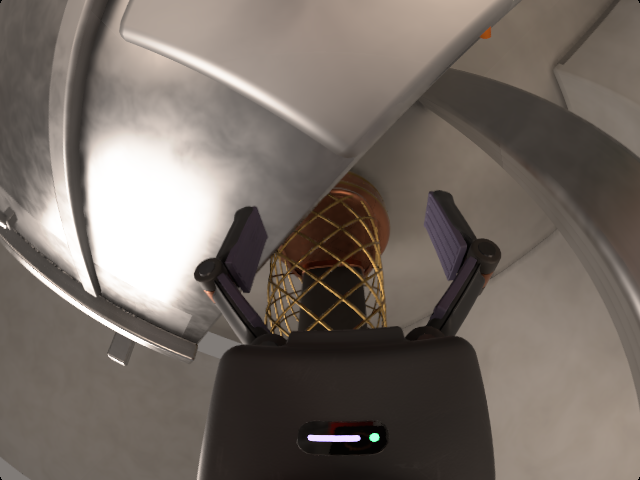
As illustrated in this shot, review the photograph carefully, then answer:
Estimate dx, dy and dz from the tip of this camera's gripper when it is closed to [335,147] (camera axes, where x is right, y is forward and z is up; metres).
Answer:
(-0.006, -0.025, 0.030)

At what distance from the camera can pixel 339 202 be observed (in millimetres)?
888

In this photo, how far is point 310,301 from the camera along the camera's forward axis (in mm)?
975

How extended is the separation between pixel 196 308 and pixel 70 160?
1.365 feet

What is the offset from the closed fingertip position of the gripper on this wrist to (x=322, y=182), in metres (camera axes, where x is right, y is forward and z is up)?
(-0.011, 0.133, 0.051)

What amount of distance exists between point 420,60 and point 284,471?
140 millimetres

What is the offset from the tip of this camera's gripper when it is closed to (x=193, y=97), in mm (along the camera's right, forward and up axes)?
(-145, 60, 133)

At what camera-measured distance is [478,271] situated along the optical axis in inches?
3.22

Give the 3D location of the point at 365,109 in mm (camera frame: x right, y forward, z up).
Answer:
(20, 94, 58)

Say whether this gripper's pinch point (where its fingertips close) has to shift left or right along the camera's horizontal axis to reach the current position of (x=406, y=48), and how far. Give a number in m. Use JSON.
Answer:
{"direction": "right", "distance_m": 0.023}

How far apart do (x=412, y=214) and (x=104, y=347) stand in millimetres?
3754

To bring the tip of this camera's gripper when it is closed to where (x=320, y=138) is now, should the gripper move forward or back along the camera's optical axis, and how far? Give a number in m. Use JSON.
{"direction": "back", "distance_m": 0.027}

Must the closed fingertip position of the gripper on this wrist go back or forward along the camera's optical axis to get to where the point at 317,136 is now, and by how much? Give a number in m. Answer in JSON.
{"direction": "back", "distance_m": 0.028}

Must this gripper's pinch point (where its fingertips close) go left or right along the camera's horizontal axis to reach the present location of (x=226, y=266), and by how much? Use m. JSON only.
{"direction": "left", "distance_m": 0.058}

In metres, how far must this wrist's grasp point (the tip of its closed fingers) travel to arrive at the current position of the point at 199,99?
0.200

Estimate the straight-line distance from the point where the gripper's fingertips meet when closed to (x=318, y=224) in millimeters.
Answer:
831

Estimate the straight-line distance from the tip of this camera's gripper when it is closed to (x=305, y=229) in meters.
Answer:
0.854

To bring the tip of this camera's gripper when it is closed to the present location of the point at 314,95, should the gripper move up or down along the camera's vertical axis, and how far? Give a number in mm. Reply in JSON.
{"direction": "up", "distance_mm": 48}

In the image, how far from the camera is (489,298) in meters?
1.460

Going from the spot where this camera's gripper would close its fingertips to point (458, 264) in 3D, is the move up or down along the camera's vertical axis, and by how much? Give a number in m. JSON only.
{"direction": "down", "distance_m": 0.026}
